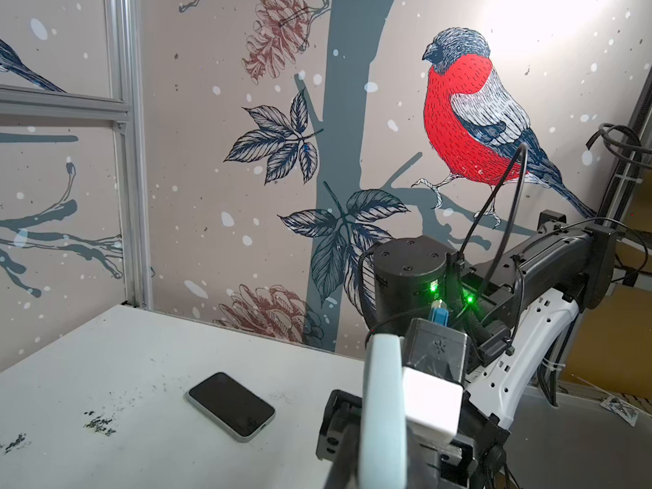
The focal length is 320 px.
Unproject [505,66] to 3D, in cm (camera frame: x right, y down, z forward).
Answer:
(32.7, -30.1, 55.6)

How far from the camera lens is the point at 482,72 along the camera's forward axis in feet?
1.856

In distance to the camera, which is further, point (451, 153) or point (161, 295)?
point (161, 295)

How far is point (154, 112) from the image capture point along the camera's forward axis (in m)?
0.760

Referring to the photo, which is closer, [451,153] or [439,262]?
[439,262]

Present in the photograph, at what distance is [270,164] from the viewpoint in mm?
720

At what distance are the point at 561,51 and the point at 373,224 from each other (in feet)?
1.489

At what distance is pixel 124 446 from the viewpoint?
0.521 m

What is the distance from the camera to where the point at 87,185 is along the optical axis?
0.741m

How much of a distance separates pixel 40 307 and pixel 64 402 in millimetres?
205

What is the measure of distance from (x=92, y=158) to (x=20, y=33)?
0.679ft

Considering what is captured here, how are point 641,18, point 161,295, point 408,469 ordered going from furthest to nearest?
1. point 161,295
2. point 641,18
3. point 408,469

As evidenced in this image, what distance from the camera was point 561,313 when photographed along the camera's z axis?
395mm

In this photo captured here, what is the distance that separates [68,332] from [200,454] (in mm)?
439

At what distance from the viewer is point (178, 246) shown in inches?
33.28

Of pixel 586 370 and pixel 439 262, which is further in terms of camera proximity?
pixel 586 370

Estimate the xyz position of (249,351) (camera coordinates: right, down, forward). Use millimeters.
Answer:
(-160, 219, 738)

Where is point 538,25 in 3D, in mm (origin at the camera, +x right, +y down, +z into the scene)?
(370, -357, 527)

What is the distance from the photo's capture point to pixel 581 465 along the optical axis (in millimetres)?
518

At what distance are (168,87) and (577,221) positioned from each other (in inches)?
34.72

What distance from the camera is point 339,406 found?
21.5 cm

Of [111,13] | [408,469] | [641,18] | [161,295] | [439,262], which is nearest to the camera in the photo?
[408,469]

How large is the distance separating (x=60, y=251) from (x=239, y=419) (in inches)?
18.46
